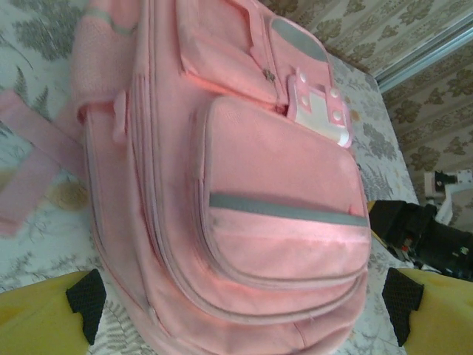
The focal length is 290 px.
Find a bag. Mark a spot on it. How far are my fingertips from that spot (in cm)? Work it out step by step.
Where the fingertips would meet: at (244, 283), depth ≈ 9.4 cm
Bag: at (251, 192), depth ≈ 21.5 cm
Ahead = object depth − fingertip depth = 21.5 − 9.4 = 12.1 cm
Right of the fingertips ≈ 0.8 cm
Down from the fingertips ≈ -2.3 cm
Straight-line distance = √(ahead² + right² + down²) = √(12.1² + 0.8² + (-2.3)²) = 12.3 cm
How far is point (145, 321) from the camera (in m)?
0.198
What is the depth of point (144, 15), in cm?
22.4
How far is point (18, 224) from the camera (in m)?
0.223
